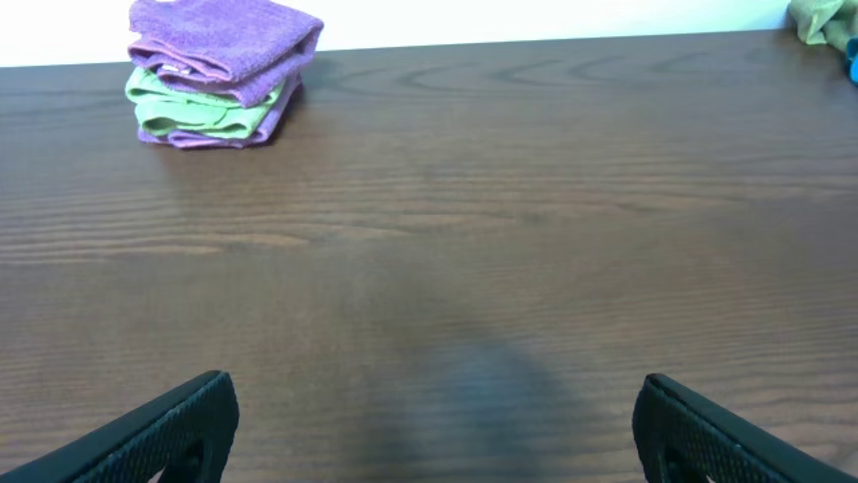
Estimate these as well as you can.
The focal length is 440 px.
Moving straight along its axis, the tool tip reaches the level of the cloth seen at [221, 46] after 338 millimeters.
Compared with the fingertips, the cloth seen at [221, 46] sits off to the side by 182 millimeters left.
In the end effector frame, the vertical misalignment between the approach axis and the cloth seen at [221, 46] is 60 millimeters up.
